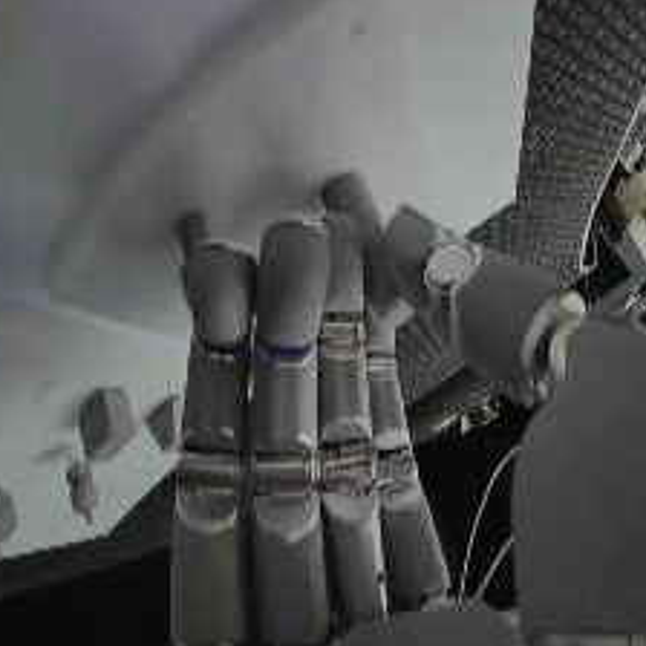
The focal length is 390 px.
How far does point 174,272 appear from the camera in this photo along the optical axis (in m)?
0.132

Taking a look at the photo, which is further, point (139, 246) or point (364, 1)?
point (139, 246)

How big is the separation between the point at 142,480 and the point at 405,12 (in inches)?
10.91

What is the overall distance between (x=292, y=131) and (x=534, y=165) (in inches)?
6.11

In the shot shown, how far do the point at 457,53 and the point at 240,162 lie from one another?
72 mm

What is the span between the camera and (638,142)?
800 mm

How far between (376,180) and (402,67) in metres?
0.041

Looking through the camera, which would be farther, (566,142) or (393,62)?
(566,142)

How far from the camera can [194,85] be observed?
8.7 centimetres

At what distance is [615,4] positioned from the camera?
0.351ft

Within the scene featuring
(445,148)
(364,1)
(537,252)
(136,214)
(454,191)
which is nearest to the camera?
(364,1)

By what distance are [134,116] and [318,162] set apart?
0.187 feet

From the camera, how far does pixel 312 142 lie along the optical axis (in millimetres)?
115

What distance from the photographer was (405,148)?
13.8 cm

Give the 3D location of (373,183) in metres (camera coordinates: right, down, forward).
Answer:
(0.018, -0.043, 0.145)

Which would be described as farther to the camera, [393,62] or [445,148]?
[445,148]

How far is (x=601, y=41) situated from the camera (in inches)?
4.85

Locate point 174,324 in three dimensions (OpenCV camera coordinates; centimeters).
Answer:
(-6.0, 0.0, 15.4)

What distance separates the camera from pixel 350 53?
9.6 cm

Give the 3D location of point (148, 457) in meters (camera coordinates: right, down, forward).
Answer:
(-0.117, 0.065, 0.241)

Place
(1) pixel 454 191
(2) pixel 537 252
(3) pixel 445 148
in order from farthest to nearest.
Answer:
(2) pixel 537 252, (1) pixel 454 191, (3) pixel 445 148

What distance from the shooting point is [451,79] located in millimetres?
118
